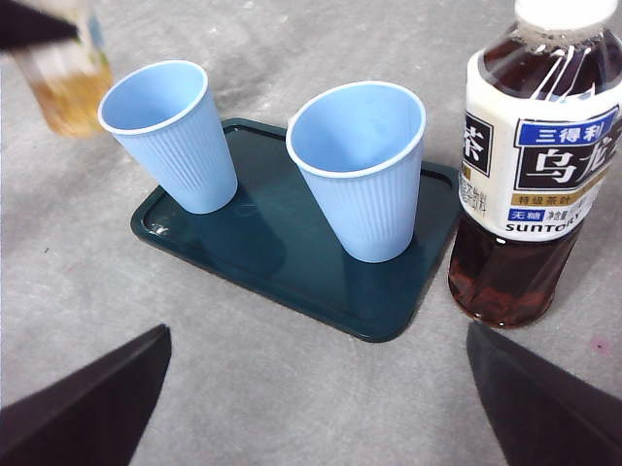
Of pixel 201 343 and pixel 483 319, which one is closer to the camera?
pixel 483 319

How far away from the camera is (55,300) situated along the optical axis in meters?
0.37

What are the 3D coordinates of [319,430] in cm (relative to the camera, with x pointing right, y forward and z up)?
(0.0, 26.9, -12.2)

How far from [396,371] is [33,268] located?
33.6 centimetres

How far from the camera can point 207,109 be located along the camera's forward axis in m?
0.32

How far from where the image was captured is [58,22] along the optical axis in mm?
286

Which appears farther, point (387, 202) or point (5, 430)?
point (387, 202)

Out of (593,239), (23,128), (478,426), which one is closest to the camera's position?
(478,426)

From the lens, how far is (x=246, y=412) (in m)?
0.28

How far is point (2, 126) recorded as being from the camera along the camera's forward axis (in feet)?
1.85

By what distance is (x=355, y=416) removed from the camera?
10.59 inches

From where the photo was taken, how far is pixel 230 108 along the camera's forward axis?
1.582 feet

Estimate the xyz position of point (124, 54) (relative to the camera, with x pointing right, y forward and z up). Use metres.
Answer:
(-0.266, 0.606, 0.244)

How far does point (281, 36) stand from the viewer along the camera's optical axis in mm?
549

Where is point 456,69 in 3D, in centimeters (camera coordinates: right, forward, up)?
(13.8, 44.1, 16.3)

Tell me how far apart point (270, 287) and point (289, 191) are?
0.10m

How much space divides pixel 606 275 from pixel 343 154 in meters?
0.19

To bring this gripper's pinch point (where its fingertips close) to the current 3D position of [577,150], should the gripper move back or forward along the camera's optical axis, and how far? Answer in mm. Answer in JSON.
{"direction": "forward", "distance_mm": 36}

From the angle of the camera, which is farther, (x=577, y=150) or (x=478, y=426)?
(x=478, y=426)

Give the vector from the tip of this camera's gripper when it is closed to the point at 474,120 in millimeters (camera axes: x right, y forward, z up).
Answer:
(61, 51, 74)

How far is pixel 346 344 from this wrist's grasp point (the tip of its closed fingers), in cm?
18.1

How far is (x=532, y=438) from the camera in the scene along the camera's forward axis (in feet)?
0.30

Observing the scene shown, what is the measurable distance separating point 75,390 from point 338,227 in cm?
22.1

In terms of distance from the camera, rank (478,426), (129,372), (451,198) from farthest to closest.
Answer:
(451,198) → (478,426) → (129,372)

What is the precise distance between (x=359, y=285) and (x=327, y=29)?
0.36 meters

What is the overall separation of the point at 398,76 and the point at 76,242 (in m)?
0.35

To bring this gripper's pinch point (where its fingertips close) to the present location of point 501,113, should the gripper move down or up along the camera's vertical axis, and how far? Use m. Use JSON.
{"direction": "up", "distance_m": 0.073}
